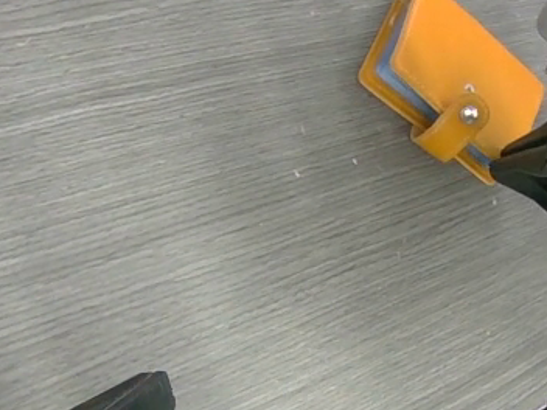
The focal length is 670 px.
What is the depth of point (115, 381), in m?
0.28
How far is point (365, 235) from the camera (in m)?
0.35
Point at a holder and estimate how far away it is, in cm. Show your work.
Pixel: (457, 75)
Endpoints: (410, 124), (492, 34)
Size in pixels = √((492 - 410)² + (124 - 34)²) = 122 px
True size ≈ 7.0 cm
Distance = focal length · true size / size in pixels = 670 · 7.0 / 122 = 38.4 cm
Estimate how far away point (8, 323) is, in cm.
26.5
